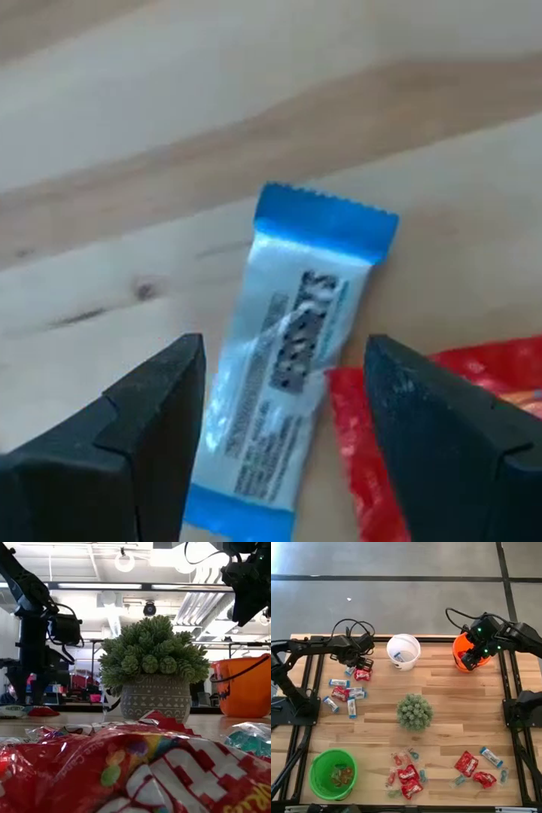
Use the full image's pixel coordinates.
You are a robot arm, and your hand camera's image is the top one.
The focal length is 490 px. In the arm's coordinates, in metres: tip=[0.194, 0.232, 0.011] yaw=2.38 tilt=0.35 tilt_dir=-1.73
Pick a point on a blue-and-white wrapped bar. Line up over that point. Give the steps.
Blue-and-white wrapped bar: at (291, 354)
Where the gripper would land: (296, 348)
Gap right in the picture ≈ -0.001 m
Gap up in the picture ≈ -0.002 m
Picture right, in the arm's axes = (cos(yaw), sin(yaw)) = (cos(2.38), sin(2.38)) = (-0.724, 0.690)
Picture up, in the arm's axes = (-sin(yaw), cos(yaw)) = (-0.690, -0.724)
Move = gap right × picture right + gap up × picture up = -0.001 × (-0.724, 0.690) + (-0.002) × (-0.690, -0.724) = (0.002, 0.001) m
Target = tip + move = (0.194, 0.232) + (0.002, 0.001) = (0.196, 0.233) m
Distance to move = √(0.002² + 0.001²) = 0.002 m
Already lined up (within 0.02 m)? 0.002 < 0.02, so yes
